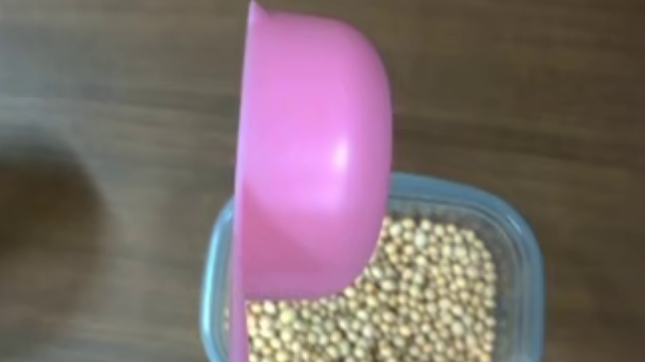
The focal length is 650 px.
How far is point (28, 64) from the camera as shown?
422 millimetres

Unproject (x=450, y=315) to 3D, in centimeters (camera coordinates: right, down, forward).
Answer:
(6.5, 7.0, 34.3)

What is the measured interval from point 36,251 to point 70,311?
0.147 ft

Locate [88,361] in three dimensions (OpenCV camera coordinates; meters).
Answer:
(-0.141, 0.109, 0.373)

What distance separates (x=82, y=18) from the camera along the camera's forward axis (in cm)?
43.0

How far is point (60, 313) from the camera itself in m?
0.379

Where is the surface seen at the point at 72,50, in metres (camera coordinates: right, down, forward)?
(-0.170, -0.089, 0.424)

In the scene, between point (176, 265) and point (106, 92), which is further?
point (106, 92)

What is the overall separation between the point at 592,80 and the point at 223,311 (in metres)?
0.267

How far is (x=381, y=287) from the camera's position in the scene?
0.343m

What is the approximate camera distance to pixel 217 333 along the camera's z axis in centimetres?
30.8

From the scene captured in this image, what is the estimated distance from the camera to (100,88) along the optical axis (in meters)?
0.417

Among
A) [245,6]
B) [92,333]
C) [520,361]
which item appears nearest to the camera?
[520,361]

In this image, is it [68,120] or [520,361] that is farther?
[68,120]

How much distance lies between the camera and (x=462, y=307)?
0.344 m

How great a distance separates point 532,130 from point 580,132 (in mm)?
28

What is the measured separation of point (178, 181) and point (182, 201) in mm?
13

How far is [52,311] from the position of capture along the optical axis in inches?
14.95

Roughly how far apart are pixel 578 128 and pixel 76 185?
0.312 meters

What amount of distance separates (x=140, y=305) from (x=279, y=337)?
11.0cm

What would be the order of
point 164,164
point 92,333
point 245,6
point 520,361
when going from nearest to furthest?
point 520,361 → point 92,333 → point 164,164 → point 245,6

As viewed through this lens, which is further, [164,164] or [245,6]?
[245,6]

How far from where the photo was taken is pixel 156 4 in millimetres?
432
